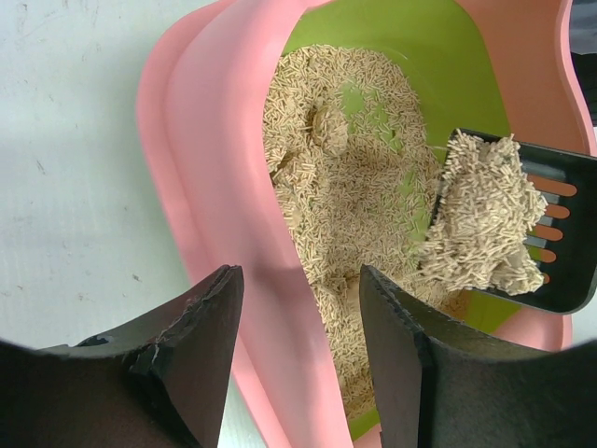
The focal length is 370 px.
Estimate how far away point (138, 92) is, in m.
0.182
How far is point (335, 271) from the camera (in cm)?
28.5
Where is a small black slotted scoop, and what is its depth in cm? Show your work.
Position in the image: (562, 242)
Endpoints: (535, 307), (571, 153)
Size in pixels = sqrt((571 - 535)**2 + (307 - 153)**2) = 158 px
Physical size ~ 10.0 cm
Depth = focal length * physical size / size in pixels = 370 * 10.0 / 158 = 23.4 cm
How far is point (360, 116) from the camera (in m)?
0.323
